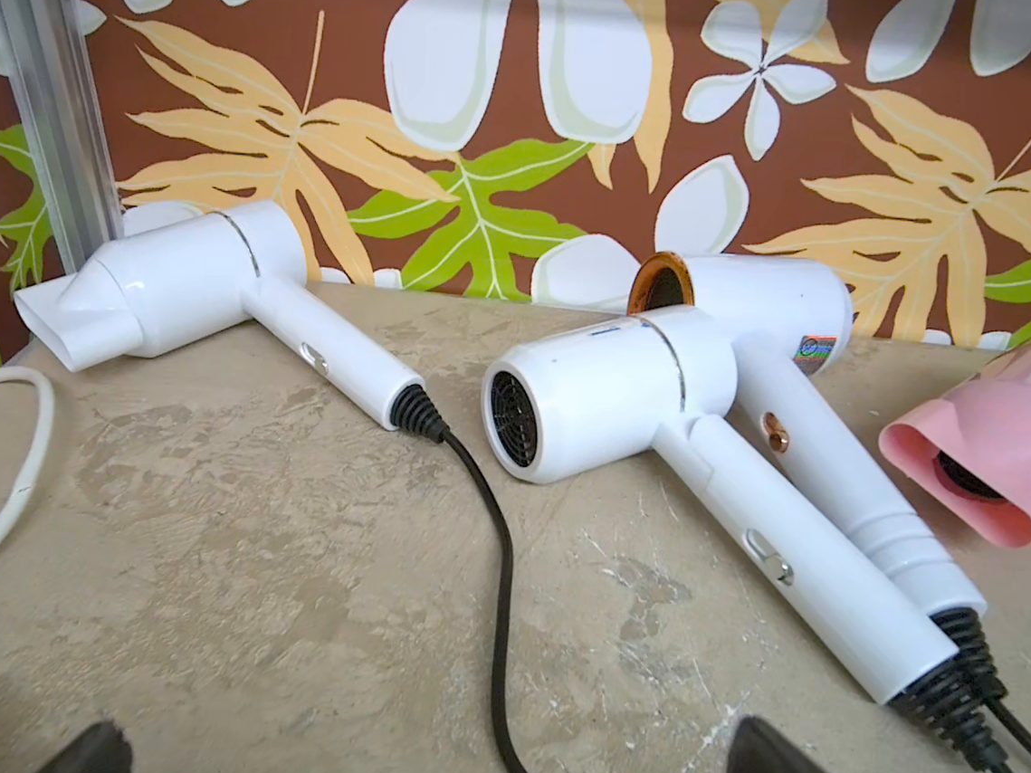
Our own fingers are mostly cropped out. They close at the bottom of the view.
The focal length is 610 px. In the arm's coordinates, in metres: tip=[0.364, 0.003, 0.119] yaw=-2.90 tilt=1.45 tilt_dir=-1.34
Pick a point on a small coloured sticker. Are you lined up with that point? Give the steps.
Small coloured sticker: at (818, 347)
Spot straight below the gripper: below the image
Offset right in the image ≈ 0.234 m
Offset up in the image ≈ 0.268 m
Image right, in the arm's axes = (cos(yaw), sin(yaw)) = (cos(-2.90), sin(-2.90)) = (-0.971, -0.239)
Image up, in the arm's axes = (-sin(yaw), cos(yaw)) = (0.239, -0.971)
Move = offset right × image right + offset up × image up = 0.234 × (-0.971, -0.239) + 0.268 × (0.239, -0.971) = (-0.163, -0.316) m
New position = tip + move = (0.364, 0.003) + (-0.163, -0.316) = (0.201, -0.313) m
Distance to move = √((-0.163)² + (-0.316)²) = 0.356 m
Lined up (within 0.02 m)? 0.356 ≥ 0.02, so no
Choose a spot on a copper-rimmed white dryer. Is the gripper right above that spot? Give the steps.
Copper-rimmed white dryer: at (762, 304)
Spot straight below the gripper: below the image
Offset right in the image ≈ 0.191 m
Offset up in the image ≈ 0.268 m
Image right, in the arm's axes = (cos(yaw), sin(yaw)) = (cos(-2.90), sin(-2.90)) = (-0.971, -0.239)
Image up, in the arm's axes = (-sin(yaw), cos(yaw)) = (0.239, -0.971)
Move = offset right × image right + offset up × image up = 0.191 × (-0.971, -0.239) + 0.268 × (0.239, -0.971) = (-0.121, -0.306) m
New position = tip + move = (0.364, 0.003) + (-0.121, -0.306) = (0.243, -0.303) m
Distance to move = √((-0.121)² + (-0.306)²) = 0.329 m
Lined up (within 0.02 m)? 0.329 ≥ 0.02, so no
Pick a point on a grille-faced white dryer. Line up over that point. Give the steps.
Grille-faced white dryer: at (605, 397)
Spot straight below the gripper: below the image
Offset right in the image ≈ 0.084 m
Offset up in the image ≈ 0.184 m
Image right, in the arm's axes = (cos(yaw), sin(yaw)) = (cos(-2.90), sin(-2.90)) = (-0.971, -0.239)
Image up, in the arm's axes = (-sin(yaw), cos(yaw)) = (0.239, -0.971)
Move = offset right × image right + offset up × image up = 0.084 × (-0.971, -0.239) + 0.184 × (0.239, -0.971) = (-0.038, -0.199) m
New position = tip + move = (0.364, 0.003) + (-0.038, -0.199) = (0.326, -0.196) m
Distance to move = √((-0.038)² + (-0.199)²) = 0.203 m
Lined up already (within 0.02 m)? 0.203 ≥ 0.02, so no
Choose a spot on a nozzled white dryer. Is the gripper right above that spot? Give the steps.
Nozzled white dryer: at (179, 285)
Spot straight below the gripper: below the image
Offset right in the image ≈ -0.144 m
Offset up in the image ≈ 0.283 m
Image right, in the arm's axes = (cos(yaw), sin(yaw)) = (cos(-2.90), sin(-2.90)) = (-0.971, -0.239)
Image up, in the arm's axes = (-sin(yaw), cos(yaw)) = (0.239, -0.971)
Move = offset right × image right + offset up × image up = -0.144 × (-0.971, -0.239) + 0.283 × (0.239, -0.971) = (0.207, -0.240) m
New position = tip + move = (0.364, 0.003) + (0.207, -0.240) = (0.571, -0.237) m
Distance to move = √(0.207² + (-0.240)²) = 0.317 m
Lined up (within 0.02 m)? 0.317 ≥ 0.02, so no
